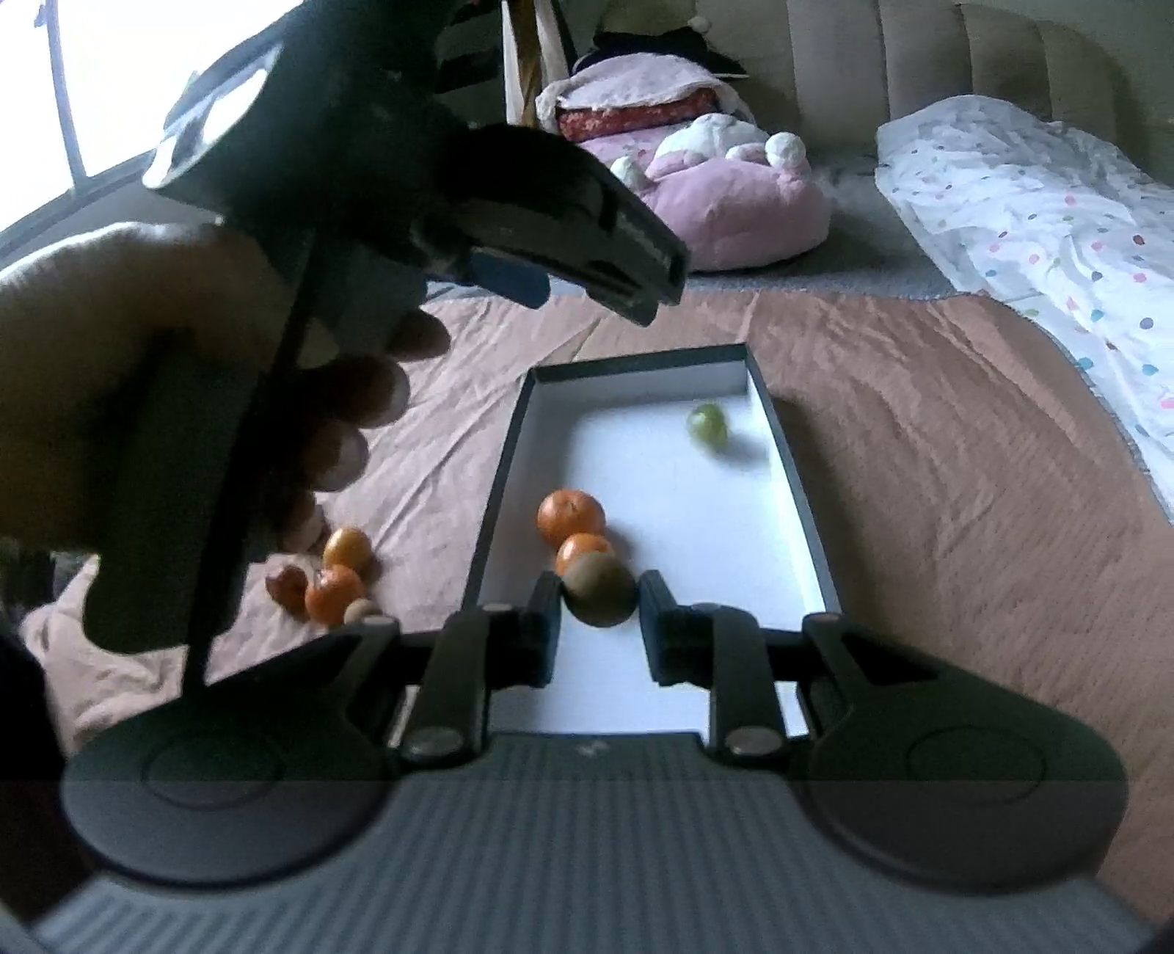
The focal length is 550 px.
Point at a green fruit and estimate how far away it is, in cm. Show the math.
Pixel: (709, 424)
Edges: (698, 406), (720, 448)
Size in pixels = √((720 - 698)² + (448 - 406)²) = 47 px
True size ≈ 3.4 cm
Distance from the camera = focal length × true size / size in pixels = 550 × 3.4 / 47 = 39.8 cm
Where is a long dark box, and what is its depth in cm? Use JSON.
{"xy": [797, 507], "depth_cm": 29.0}
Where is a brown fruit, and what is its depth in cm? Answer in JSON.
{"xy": [599, 588], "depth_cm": 13.2}
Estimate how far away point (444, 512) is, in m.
0.385
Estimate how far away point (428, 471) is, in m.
0.425
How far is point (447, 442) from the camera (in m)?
0.452
